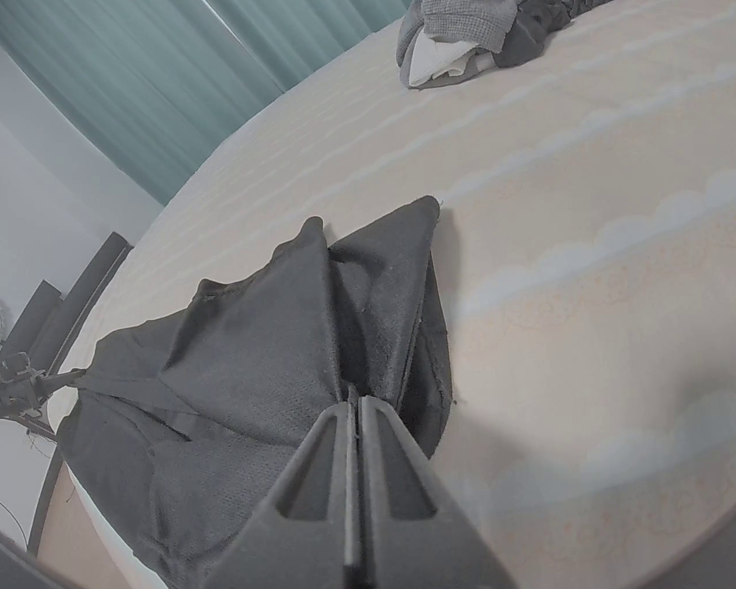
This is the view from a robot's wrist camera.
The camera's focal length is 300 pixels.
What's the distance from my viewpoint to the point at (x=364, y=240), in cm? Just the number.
16.3

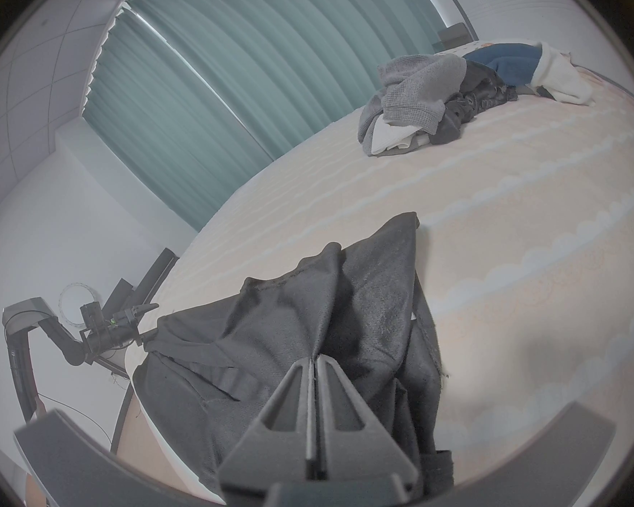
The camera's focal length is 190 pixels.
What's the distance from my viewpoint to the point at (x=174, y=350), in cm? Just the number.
22.0

